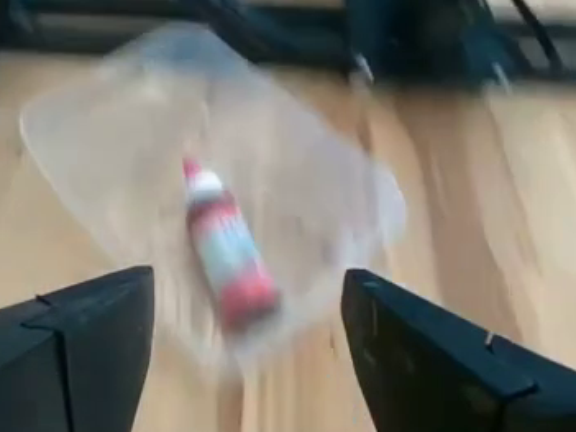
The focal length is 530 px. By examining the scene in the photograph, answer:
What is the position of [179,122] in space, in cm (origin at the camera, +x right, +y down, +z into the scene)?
(-8.3, -7.1, 39.9)

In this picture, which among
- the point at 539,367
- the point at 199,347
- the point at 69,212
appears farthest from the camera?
the point at 69,212

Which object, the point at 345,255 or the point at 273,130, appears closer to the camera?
the point at 345,255

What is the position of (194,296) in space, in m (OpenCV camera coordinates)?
(-0.058, 0.049, 0.325)

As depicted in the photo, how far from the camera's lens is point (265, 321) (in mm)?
323

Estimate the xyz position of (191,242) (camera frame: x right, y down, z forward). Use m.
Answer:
(-0.064, 0.017, 0.345)

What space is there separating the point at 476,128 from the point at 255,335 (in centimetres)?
23.9

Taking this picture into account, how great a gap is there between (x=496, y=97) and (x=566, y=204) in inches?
4.06

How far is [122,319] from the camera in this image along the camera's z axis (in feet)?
0.27

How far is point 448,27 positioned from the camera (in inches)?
16.67

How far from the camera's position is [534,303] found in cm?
35.4

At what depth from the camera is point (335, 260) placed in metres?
0.35

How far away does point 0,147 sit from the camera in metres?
0.37

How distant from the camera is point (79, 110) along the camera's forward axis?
1.292ft

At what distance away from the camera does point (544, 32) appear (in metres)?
0.47

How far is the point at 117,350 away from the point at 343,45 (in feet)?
1.32

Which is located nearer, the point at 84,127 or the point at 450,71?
the point at 84,127

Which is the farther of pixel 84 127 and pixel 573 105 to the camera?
pixel 573 105

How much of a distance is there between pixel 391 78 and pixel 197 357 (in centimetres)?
27.1

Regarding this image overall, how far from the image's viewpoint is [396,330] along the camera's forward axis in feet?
0.28

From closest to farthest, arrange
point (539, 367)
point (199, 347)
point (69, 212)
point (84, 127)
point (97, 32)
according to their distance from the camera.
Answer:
1. point (539, 367)
2. point (199, 347)
3. point (69, 212)
4. point (84, 127)
5. point (97, 32)

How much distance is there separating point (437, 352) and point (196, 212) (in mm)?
290

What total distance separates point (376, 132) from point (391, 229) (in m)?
0.09
